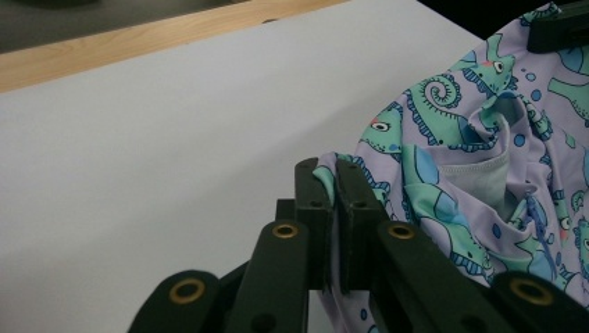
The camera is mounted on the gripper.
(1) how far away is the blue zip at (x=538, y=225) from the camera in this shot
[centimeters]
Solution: Around 16.3 centimeters.
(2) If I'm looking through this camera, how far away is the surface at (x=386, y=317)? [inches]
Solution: It's roughly 2.8 inches from the lens.
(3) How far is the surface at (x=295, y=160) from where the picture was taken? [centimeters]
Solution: About 27.0 centimeters.
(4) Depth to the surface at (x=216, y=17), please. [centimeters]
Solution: It's about 43.4 centimeters away.
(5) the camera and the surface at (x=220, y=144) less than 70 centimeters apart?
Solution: yes
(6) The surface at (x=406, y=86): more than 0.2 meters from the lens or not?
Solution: yes
